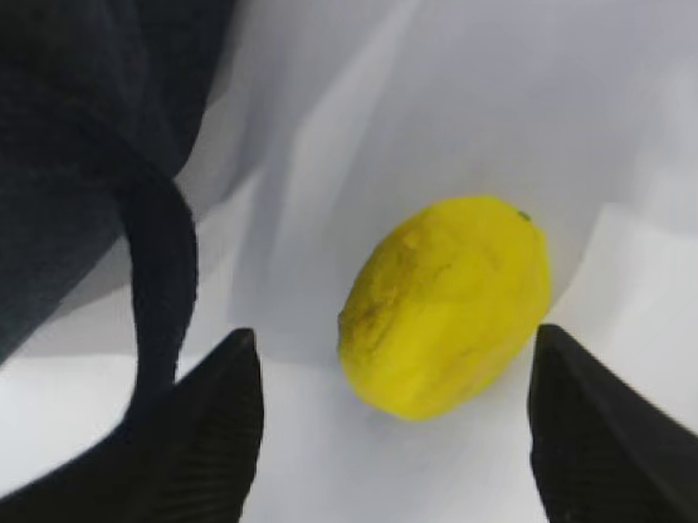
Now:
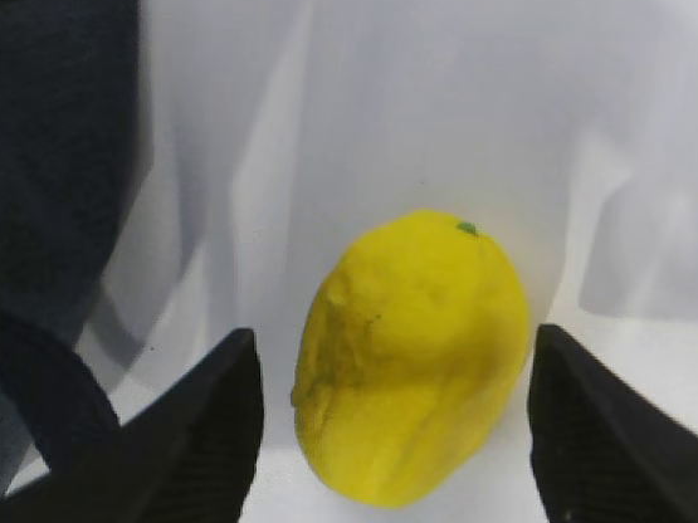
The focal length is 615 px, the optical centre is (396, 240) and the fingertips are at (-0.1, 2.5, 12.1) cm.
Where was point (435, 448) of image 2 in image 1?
[464, 379]
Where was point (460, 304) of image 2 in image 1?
[514, 271]
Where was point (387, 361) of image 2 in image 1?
[446, 302]
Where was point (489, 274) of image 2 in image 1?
[537, 254]
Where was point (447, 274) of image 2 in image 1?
[507, 246]
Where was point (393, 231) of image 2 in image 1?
[469, 204]
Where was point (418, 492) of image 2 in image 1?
[434, 412]
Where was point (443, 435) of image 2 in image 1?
[473, 370]
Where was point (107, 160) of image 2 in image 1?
[200, 79]
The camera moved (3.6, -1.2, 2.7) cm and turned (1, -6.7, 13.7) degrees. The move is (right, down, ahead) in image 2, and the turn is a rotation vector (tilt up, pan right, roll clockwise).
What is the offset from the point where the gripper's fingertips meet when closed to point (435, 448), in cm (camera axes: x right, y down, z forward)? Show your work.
In image 1: (464, 379)
Lens distortion: small
Without the rotation = (464, 379) rotated by (-1, 6.7, -13.7) degrees = (571, 364)
Parallax in x = 571 - 435 = 136 px
Pixels from centre = 571 - 396 = 175 px
Depth = (focal length × move right - pixels from centre × move ahead) / parallax = (615 × 3.6 - 175 × 2.7) / 136 = (2214 - 472.5) / 136 = 1741.5 / 136 = 12.8 cm
Right of the camera = (x - centre x) × depth / focal length = (435 - 396) × 12.8 / 615 = 0.8 cm
Down from the camera = (y - centre y) × depth / focal length = (448 - 240) × 12.8 / 615 = 4.3 cm
From the fingertips = (right, down, depth) - fingertips = (0.8, 4.3, 12.8) - (-0.1, 2.5, 12.1) = (0.9, 1.8, 0.7) cm
Between the fingers? no
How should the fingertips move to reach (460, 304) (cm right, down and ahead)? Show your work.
In image 1: (514, 271)
Lens distortion: small
Without the rotation = (514, 271) rotated by (-1, 6.7, -13.7) degrees = (596, 244)
Parallax in x = 596 - 460 = 136 px
Pixels from centre = 596 - 396 = 200 px
Depth = (focal length × move right - pixels from centre × move ahead) / parallax = (615 × 3.6 - 200 × 2.7) / 136 = (2214 - 540) / 136 = 1674 / 136 = 12.3 cm
Right of the camera = (x - centre x) × depth / focal length = (460 - 396) × 12.3 / 615 = 1.3 cm
Down from the camera = (y - centre y) × depth / focal length = (304 - 240) × 12.3 / 615 = 1.3 cm
From the fingertips = (right, down, depth) - fingertips = (1.3, 1.3, 12.3) - (-0.1, 2.5, 12.1) = (1.4, -1.2, 0.2) cm
Between the fingers? maybe
